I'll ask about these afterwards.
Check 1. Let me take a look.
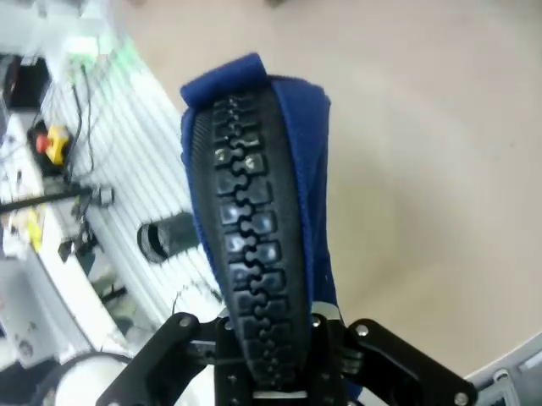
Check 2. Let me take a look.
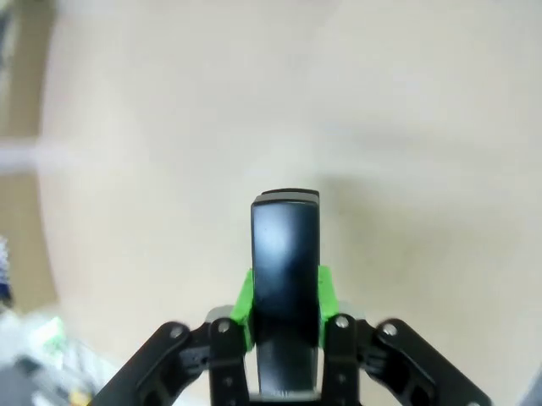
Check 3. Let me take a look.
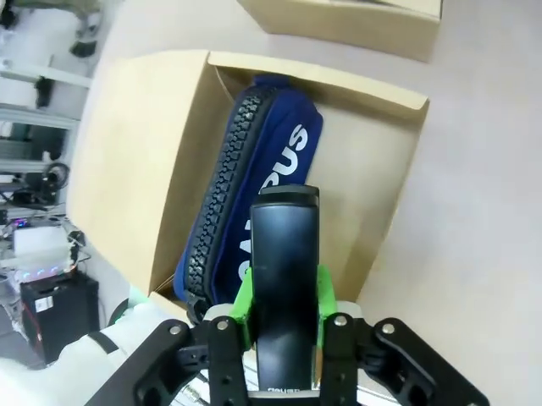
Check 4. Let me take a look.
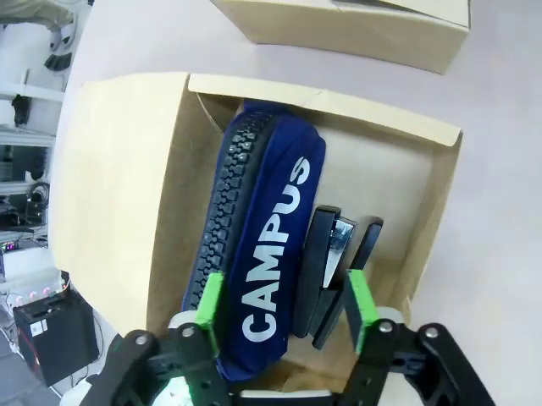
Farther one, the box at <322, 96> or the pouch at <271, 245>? the pouch
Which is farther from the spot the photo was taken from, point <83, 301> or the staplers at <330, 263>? point <83, 301>
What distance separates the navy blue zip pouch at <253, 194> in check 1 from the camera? 7.2cm
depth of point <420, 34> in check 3 19.8cm
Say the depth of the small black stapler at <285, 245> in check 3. 11.9cm
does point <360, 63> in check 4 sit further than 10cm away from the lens yes
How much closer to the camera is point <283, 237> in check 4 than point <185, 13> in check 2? 4.2cm
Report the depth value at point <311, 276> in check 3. 11.9cm
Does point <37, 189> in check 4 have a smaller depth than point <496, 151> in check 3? no
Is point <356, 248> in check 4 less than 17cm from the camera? no
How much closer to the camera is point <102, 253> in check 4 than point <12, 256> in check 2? 7.3cm
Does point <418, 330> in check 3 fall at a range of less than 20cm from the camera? no
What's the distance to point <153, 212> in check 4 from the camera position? 21.8cm
